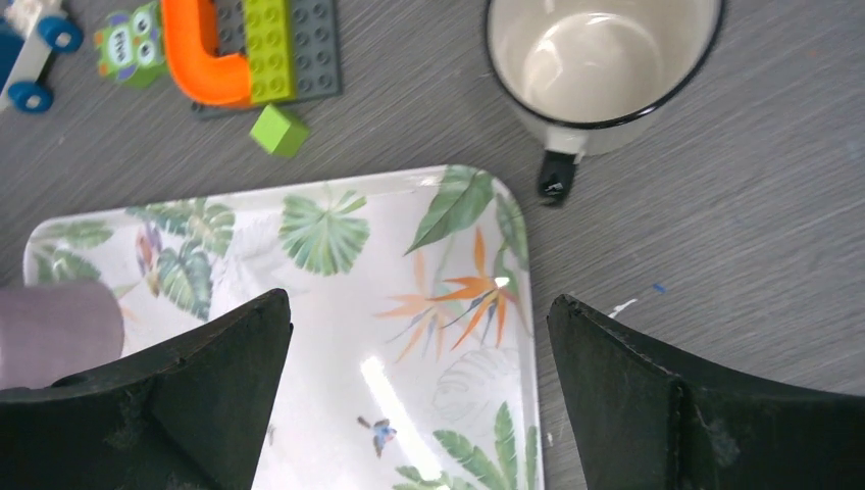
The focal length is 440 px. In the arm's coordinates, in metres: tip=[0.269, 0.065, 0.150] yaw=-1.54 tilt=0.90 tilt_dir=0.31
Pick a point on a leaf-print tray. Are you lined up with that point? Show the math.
Leaf-print tray: at (392, 250)
Going straight down, the gripper lands at: (494, 274)
Error right in the image ≈ -0.069 m
Error up in the image ≈ 0.014 m
Image right, in the arm's axes = (cos(yaw), sin(yaw)) = (cos(-1.54), sin(-1.54)) = (0.031, -1.000)
Image up, in the arm's axes = (-sin(yaw), cos(yaw)) = (1.000, 0.031)
Move = error right · image right + error up · image up = -0.069 · (0.031, -1.000) + 0.014 · (1.000, 0.031) = (0.012, 0.069) m
Target = tip + move = (0.269, 0.065) + (0.012, 0.069) = (0.281, 0.134) m
Length of the move = √(0.012² + 0.069²) = 0.070 m
Lined up (within 0.02 m)? 0.070 ≥ 0.02, so no
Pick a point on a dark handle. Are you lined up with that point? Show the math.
Dark handle: at (560, 162)
Going straight down, the gripper lands at: (494, 274)
Error right in the image ≈ 0.044 m
Error up in the image ≈ 0.054 m
Image right, in the arm's axes = (cos(yaw), sin(yaw)) = (cos(-1.54), sin(-1.54)) = (0.031, -1.000)
Image up, in the arm's axes = (-sin(yaw), cos(yaw)) = (1.000, 0.031)
Move = error right · image right + error up · image up = 0.044 · (0.031, -1.000) + 0.054 · (1.000, 0.031) = (0.055, -0.042) m
Target = tip + move = (0.269, 0.065) + (0.055, -0.042) = (0.324, 0.023) m
Length of the move = √(0.055² + (-0.042)²) = 0.069 m
Lined up (within 0.02 m)? 0.069 ≥ 0.02, so no
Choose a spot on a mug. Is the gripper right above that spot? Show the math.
Mug: at (593, 60)
Going straight down, the gripper lands at: (494, 274)
Error right in the image ≈ 0.059 m
Error up in the image ≈ 0.125 m
Image right, in the arm's axes = (cos(yaw), sin(yaw)) = (cos(-1.54), sin(-1.54)) = (0.031, -1.000)
Image up, in the arm's axes = (-sin(yaw), cos(yaw)) = (1.000, 0.031)
Move = error right · image right + error up · image up = 0.059 · (0.031, -1.000) + 0.125 · (1.000, 0.031) = (0.127, -0.055) m
Target = tip + move = (0.269, 0.065) + (0.127, -0.055) = (0.396, 0.010) m
Length of the move = √(0.127² + (-0.055)²) = 0.138 m
Lined up (within 0.02 m)? 0.138 ≥ 0.02, so no
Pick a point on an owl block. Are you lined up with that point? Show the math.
Owl block: at (128, 41)
Going straight down, the gripper lands at: (494, 274)
Error right in the image ≈ -0.284 m
Error up in the image ≈ 0.180 m
Image right, in the arm's axes = (cos(yaw), sin(yaw)) = (cos(-1.54), sin(-1.54)) = (0.031, -1.000)
Image up, in the arm's axes = (-sin(yaw), cos(yaw)) = (1.000, 0.031)
Move = error right · image right + error up · image up = -0.284 · (0.031, -1.000) + 0.180 · (1.000, 0.031) = (0.171, 0.290) m
Target = tip + move = (0.269, 0.065) + (0.171, 0.290) = (0.440, 0.355) m
Length of the move = √(0.171² + 0.290²) = 0.337 m
Lined up (within 0.02 m)? 0.337 ≥ 0.02, so no
